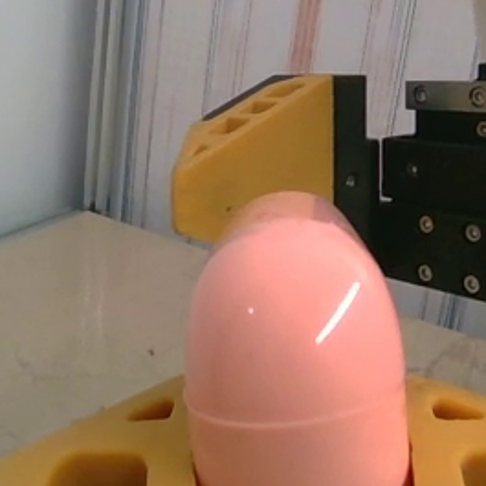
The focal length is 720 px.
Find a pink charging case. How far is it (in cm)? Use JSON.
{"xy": [294, 338], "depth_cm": 6.2}
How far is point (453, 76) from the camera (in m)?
0.76
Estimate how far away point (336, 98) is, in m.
0.20
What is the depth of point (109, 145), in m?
0.95
